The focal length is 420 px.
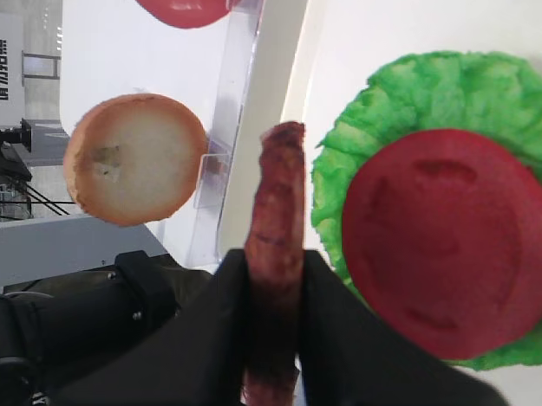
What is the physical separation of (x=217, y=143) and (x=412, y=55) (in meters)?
0.174

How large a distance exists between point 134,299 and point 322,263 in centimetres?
38.0

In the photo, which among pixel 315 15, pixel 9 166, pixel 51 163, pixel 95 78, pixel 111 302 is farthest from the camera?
pixel 51 163

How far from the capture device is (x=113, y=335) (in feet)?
1.388

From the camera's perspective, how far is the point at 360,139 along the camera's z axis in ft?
0.611

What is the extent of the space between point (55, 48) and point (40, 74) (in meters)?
0.242

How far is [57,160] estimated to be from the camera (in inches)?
49.40

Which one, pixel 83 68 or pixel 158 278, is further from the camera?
pixel 83 68

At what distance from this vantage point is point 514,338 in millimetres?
134

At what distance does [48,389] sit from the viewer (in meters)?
0.395

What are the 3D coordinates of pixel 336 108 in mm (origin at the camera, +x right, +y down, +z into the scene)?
(35, -51, 227)

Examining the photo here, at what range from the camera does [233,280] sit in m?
0.098

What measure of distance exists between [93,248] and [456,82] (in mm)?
1011

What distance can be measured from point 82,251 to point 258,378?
1.008m

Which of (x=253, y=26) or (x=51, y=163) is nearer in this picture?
(x=253, y=26)

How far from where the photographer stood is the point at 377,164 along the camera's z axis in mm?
168

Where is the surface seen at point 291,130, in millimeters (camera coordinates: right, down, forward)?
(6, -21, 124)

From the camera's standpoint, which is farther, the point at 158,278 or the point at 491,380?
the point at 158,278

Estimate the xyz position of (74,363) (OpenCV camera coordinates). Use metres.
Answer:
(-0.183, 0.149, 0.402)

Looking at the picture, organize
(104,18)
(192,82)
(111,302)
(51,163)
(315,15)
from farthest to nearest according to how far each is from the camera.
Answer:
(51,163), (104,18), (111,302), (192,82), (315,15)

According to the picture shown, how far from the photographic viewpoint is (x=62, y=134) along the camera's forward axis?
123.0 cm

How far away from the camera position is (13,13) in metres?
3.217

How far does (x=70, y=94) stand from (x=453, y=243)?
601 mm
